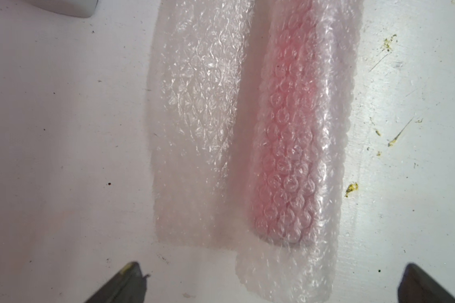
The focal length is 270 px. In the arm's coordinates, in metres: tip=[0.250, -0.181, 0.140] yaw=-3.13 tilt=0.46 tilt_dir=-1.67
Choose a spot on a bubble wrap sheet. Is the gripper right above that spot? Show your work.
Bubble wrap sheet: pixel (292, 187)
Spot straight below the gripper: (261, 209)
Gap right in the picture ≈ 0.019 m
Gap up in the picture ≈ 0.014 m
Picture right, in the arm's axes = (cos(yaw), sin(yaw)) = (cos(-3.13), sin(-3.13)) = (-1.000, -0.012)
Picture up, in the arm's axes = (-sin(yaw), cos(yaw)) = (0.012, -1.000)
Move = gap right * picture right + gap up * picture up = 0.019 * (-1.000, -0.012) + 0.014 * (0.012, -1.000) = (-0.019, -0.014) m
New position = tip + move = (0.250, -0.181) + (-0.019, -0.014) = (0.231, -0.195) m
Length of the move = sqrt((-0.019)^2 + (-0.014)^2) = 0.024 m
Lined up (within 0.02 m)? 0.024 >= 0.02, so no
